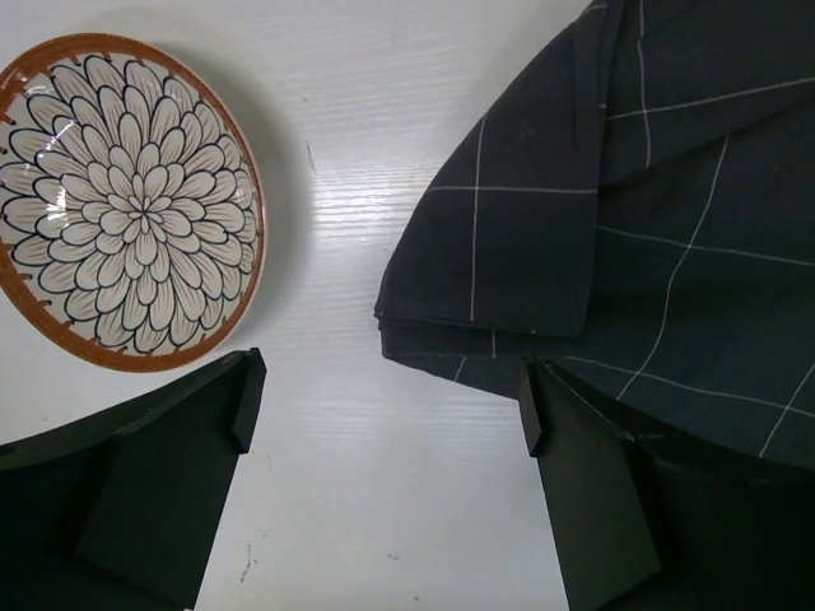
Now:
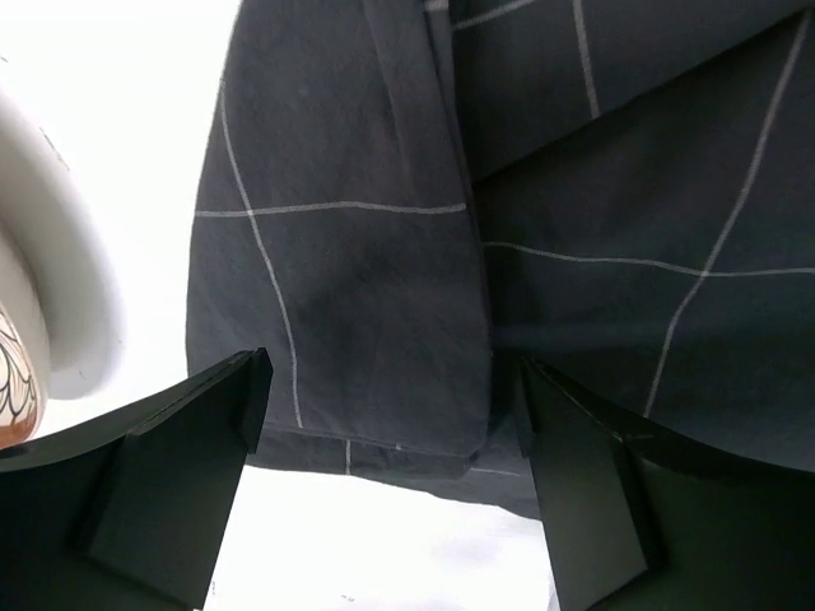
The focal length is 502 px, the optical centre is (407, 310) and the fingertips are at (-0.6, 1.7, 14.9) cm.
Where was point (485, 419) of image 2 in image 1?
[584, 315]
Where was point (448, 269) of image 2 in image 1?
[579, 225]
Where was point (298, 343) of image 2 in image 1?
[480, 269]
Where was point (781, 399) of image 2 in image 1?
[725, 315]
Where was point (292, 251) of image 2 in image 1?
[494, 217]
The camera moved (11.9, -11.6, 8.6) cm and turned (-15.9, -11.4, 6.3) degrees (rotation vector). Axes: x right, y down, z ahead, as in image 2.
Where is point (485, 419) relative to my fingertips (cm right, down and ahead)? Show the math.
Same point in image 1: (584, 315)
Lens distortion: small
Without the rotation = (584, 315) rotated by (15.9, 11.4, -6.3) degrees = (709, 136)
Disparity in y = 136 − 419 = -283 px
Pixels from centre = 136 − 310 = -174 px
Depth = (focal length × move down − pixels from centre × move ahead) ÷ disparity = (502 × (-11.6) − (-174) × 8.6) ÷ (-283) = (-5823.2 − (-1496.4)) ÷ (-283) = -4326.8 ÷ (-283) = 15.3 cm
Right of the camera = (x − centre x) × depth ÷ focal length = (485 − 407) × 15.3 ÷ 502 = 2.4 cm
Down from the camera = (y − centre y) × depth ÷ focal length = (419 − 310) × 15.3 ÷ 502 = 3.3 cm
From the fingertips = (right, down, depth) − fingertips = (2.4, 3.3, 15.3) − (-0.6, 1.7, 14.9) = (3.0, 1.6, 0.4) cm
Is that point where the fingertips would close? maybe
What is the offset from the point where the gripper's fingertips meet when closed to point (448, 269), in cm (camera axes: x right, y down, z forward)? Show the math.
Same point in image 1: (579, 225)
Lens distortion: small
Without the rotation = (579, 225) rotated by (15.9, 11.4, -6.3) degrees = (705, 23)
Disparity in x = 705 − 448 = 257 px
Pixels from centre = 705 − 407 = 298 px
Depth = (focal length × move right − pixels from centre × move ahead) ÷ disparity = (502 × 11.9 − 298 × 8.6) ÷ 257 = (5973.8 − 2562.8) ÷ 257 = 3411 ÷ 257 = 13.3 cm
Right of the camera = (x − centre x) × depth ÷ focal length = (448 − 407) × 13.3 ÷ 502 = 1.1 cm
Down from the camera = (y − centre y) × depth ÷ focal length = (269 − 310) × 13.3 ÷ 502 = -1.1 cm
From the fingertips = (right, down, depth) − fingertips = (1.1, -1.1, 13.3) − (-0.6, 1.7, 14.9) = (1.7, -2.8, -1.6) cm
Is that point where the fingertips would close? no
